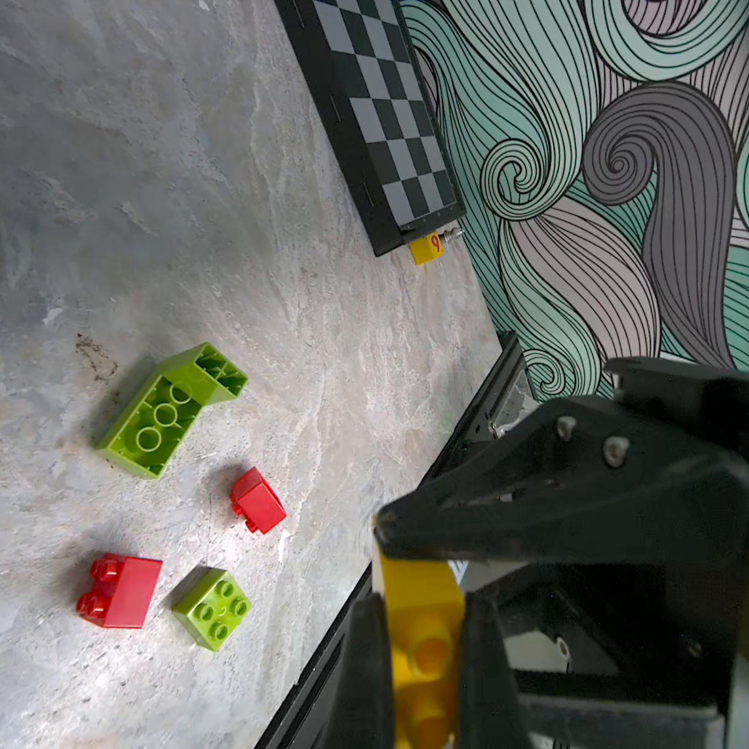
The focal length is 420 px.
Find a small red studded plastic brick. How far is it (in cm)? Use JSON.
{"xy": [116, 604], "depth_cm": 21.3}
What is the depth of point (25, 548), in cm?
21.1
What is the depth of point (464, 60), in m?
0.61
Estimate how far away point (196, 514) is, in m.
0.28
